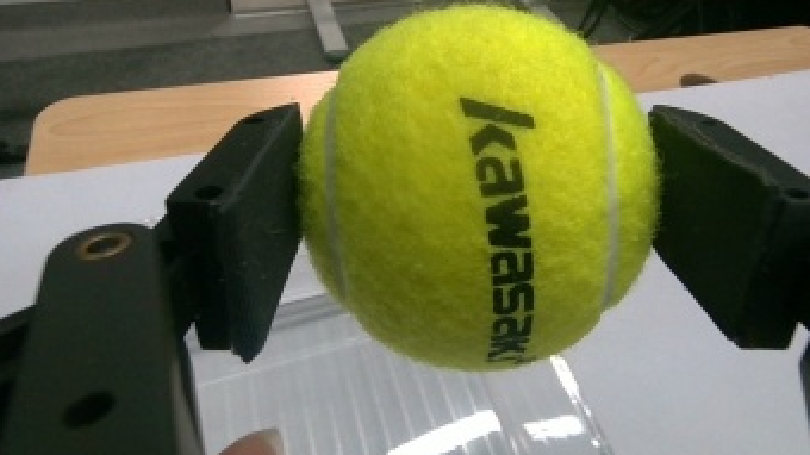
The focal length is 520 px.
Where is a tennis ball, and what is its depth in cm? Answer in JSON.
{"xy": [477, 172], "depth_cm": 6.3}
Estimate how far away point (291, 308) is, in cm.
25.1
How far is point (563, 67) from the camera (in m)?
0.069
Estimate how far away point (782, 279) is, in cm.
7.5
